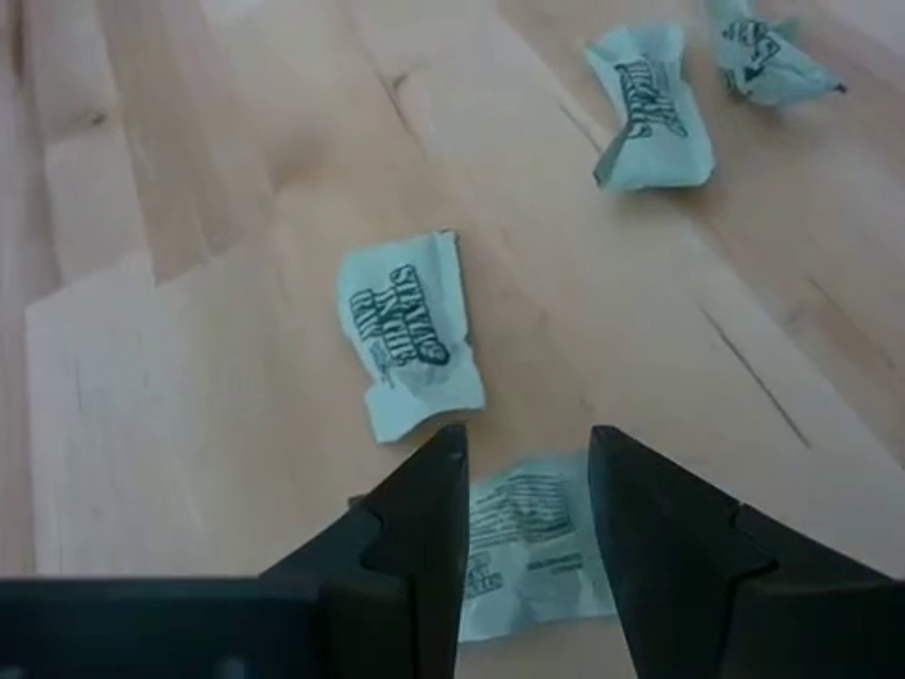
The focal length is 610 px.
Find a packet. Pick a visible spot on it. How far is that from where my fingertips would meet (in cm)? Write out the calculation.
Where the fingertips would meet: pixel (531, 452), depth ≈ 11.0 cm
Packet: pixel (525, 547), depth ≈ 11.5 cm
Ahead = object depth - fingertip depth = 11.5 - 11.0 = 0.5 cm
Right of the fingertips ≈ -0.1 cm
Down from the fingertips ≈ 1.9 cm
Total distance = √(ahead² + right² + down²) = √(0.5² + (-0.1)² + 1.9²) = 2.0 cm
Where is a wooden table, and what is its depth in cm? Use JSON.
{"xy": [244, 397], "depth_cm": 15.3}
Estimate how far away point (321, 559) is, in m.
0.06
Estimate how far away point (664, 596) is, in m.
0.07
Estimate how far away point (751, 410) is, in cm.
12.3
